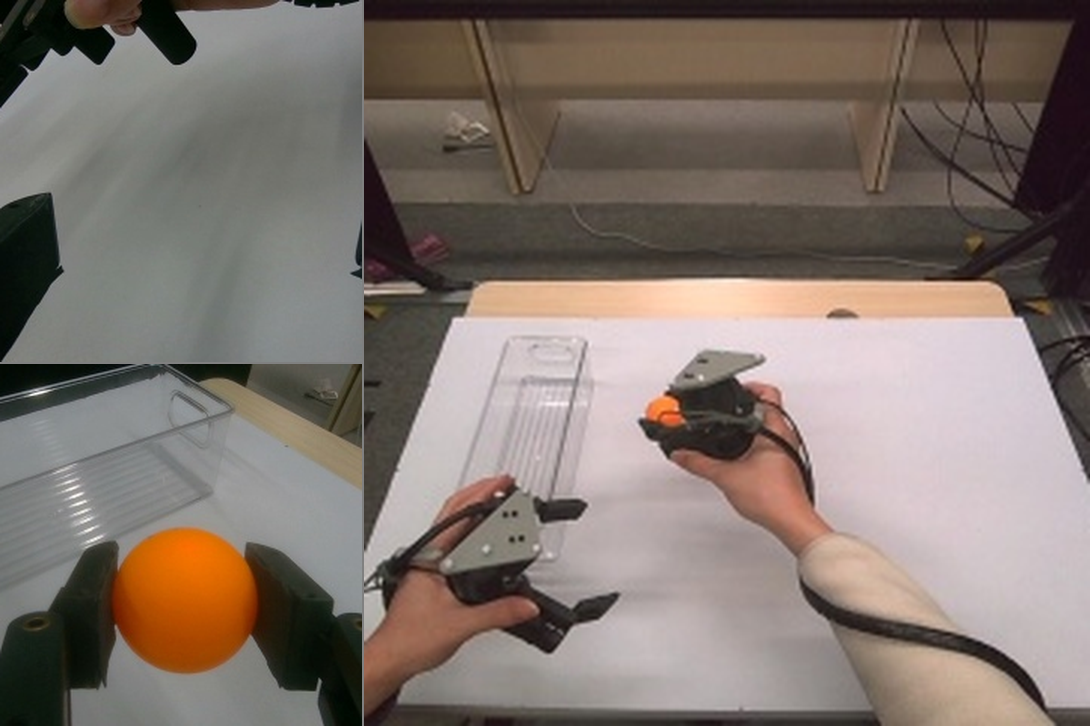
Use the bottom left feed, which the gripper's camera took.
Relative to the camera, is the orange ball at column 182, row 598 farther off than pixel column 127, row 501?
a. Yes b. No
b
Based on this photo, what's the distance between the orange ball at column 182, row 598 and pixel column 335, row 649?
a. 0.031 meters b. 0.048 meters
a
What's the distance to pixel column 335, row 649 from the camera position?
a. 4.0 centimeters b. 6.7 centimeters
b
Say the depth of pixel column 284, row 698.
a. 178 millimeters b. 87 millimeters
a
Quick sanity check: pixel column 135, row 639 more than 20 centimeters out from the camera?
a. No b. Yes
a
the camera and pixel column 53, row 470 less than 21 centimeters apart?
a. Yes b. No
a
